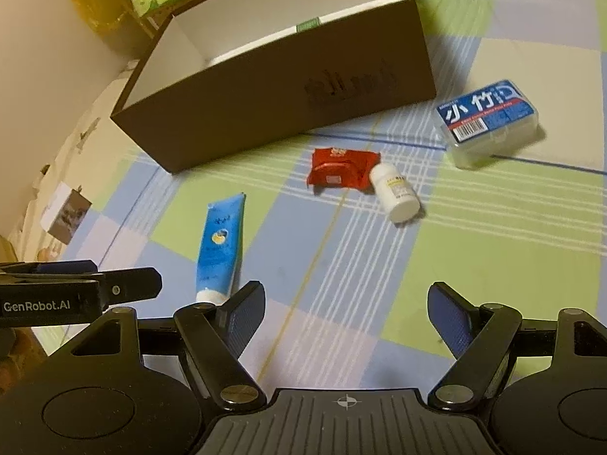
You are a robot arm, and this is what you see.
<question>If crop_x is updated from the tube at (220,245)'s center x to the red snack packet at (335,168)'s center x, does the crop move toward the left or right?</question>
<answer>right</answer>
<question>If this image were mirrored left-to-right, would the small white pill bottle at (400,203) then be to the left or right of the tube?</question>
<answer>left</answer>
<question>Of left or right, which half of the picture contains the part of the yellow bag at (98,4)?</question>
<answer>left</answer>
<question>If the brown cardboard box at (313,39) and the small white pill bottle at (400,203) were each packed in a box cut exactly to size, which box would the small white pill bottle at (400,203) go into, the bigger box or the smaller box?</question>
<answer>the smaller box</answer>
